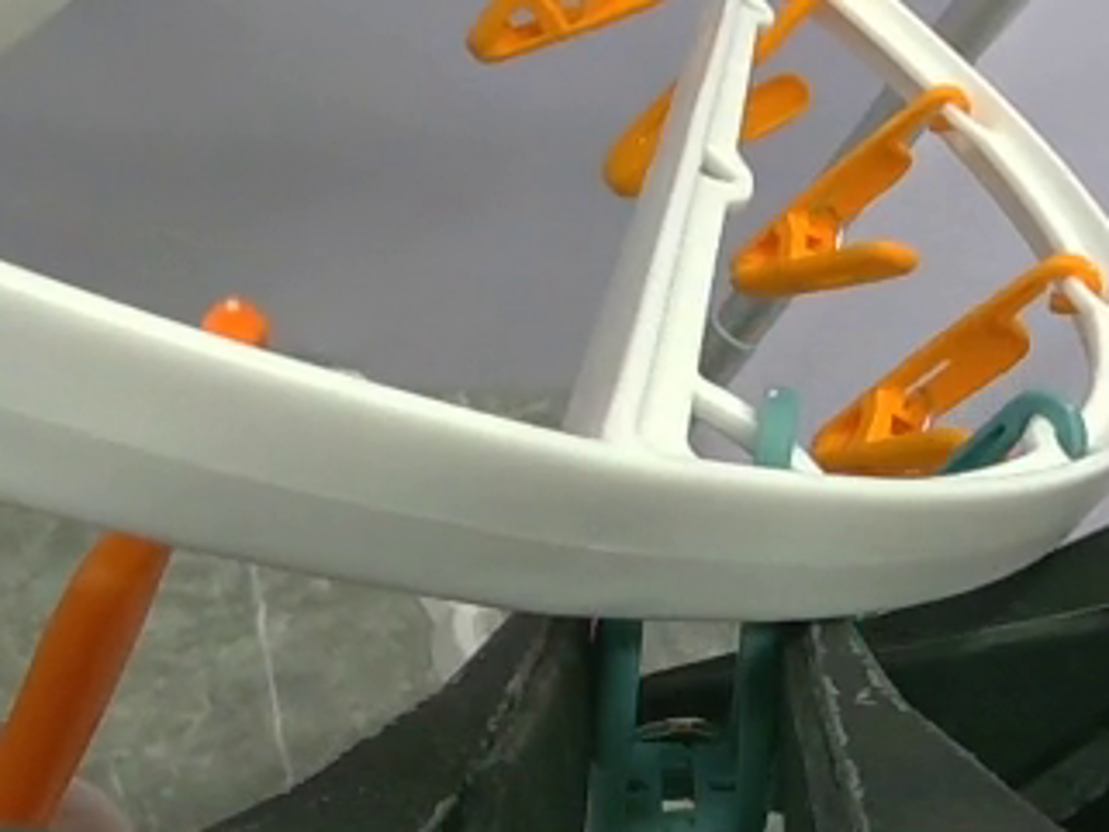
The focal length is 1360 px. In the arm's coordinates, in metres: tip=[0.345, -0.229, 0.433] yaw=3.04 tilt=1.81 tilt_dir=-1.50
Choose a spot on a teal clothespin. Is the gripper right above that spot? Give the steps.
Teal clothespin: pixel (678, 788)
Going straight down, the gripper lands at: (645, 665)
Gap right in the picture: about 0.009 m
Gap up in the picture: about -0.010 m
Picture right, in the arm's axes = (cos(yaw), sin(yaw)) = (cos(3.04), sin(3.04)) = (-0.995, 0.101)
Picture up, in the arm's axes = (-sin(yaw), cos(yaw)) = (-0.101, -0.995)
Move = gap right * picture right + gap up * picture up = 0.009 * (-0.995, 0.101) + (-0.010) * (-0.101, -0.995) = (-0.008, 0.011) m
Goal = tip + move = (0.345, -0.229) + (-0.008, 0.011) = (0.337, -0.218) m
Distance to move = sqrt((-0.008)^2 + 0.011^2) = 0.014 m
Lined up (within 0.02 m)? 0.014 < 0.02, so yes
